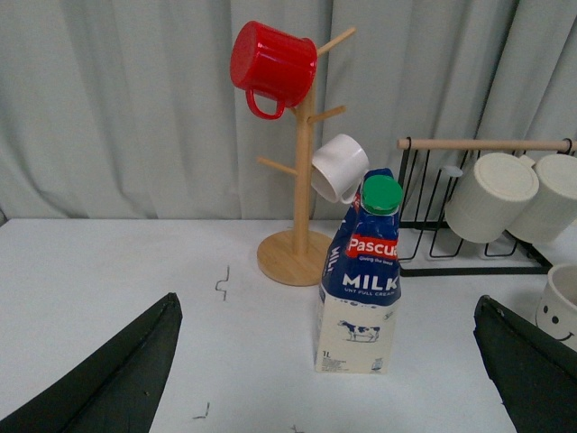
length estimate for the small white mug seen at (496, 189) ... 5.0 inches
